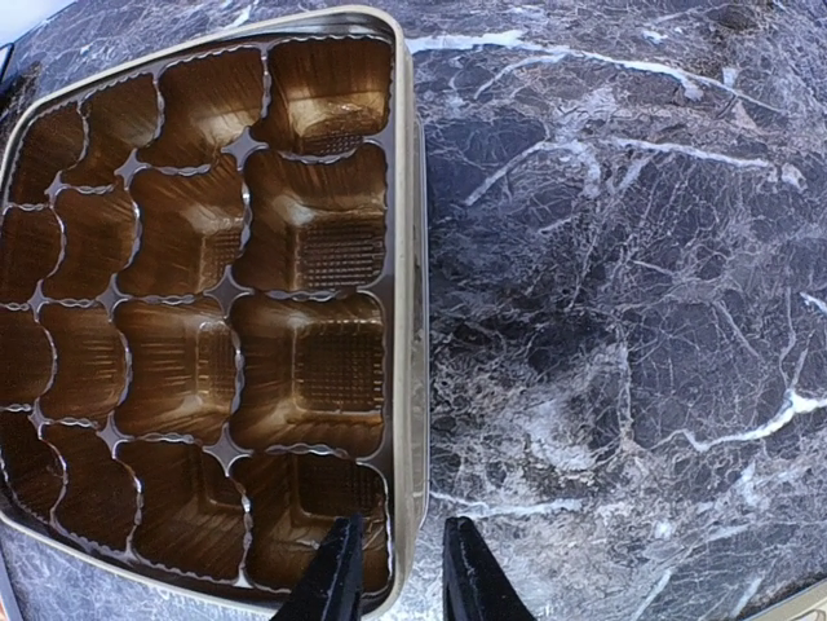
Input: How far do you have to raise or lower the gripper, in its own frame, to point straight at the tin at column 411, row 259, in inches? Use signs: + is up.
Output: 2.1
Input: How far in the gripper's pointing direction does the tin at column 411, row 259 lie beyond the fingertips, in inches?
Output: 1.6
